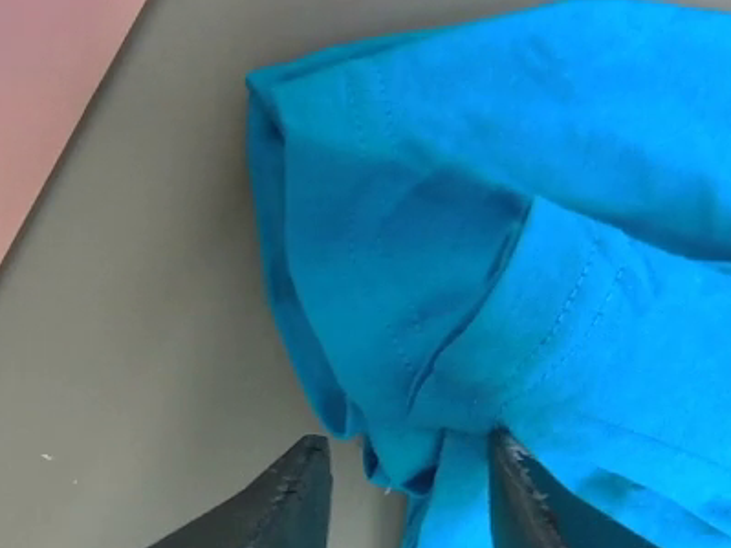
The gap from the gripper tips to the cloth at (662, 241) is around three inches.
